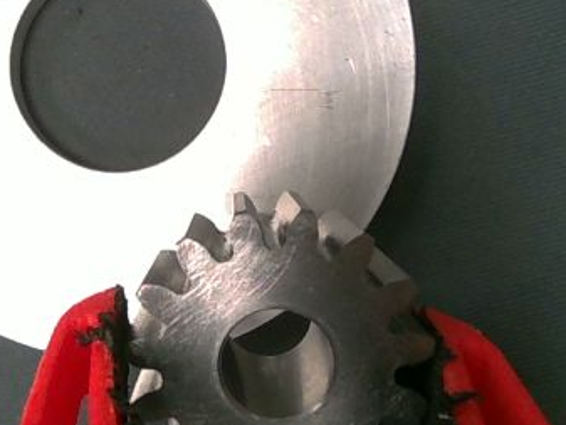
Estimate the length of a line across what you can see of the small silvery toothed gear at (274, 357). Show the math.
Actual span ≈ 3.7 cm
Edges: (137, 294), (401, 416)
Span in pixels = √((401 − 137)² + (416 − 294)²) = 291 px
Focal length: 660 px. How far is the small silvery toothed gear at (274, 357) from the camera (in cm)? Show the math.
Depth = focal length × actual span ÷ span in pixels = 660 × 3.7 ÷ 291 = 8.4 cm
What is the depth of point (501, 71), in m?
0.15
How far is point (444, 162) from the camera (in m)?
0.15
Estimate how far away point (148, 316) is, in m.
0.09
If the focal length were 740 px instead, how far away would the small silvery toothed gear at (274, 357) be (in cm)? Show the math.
Depth = focal length × actual span ÷ span in pixels = 740 × 3.7 ÷ 291 = 9.4 cm
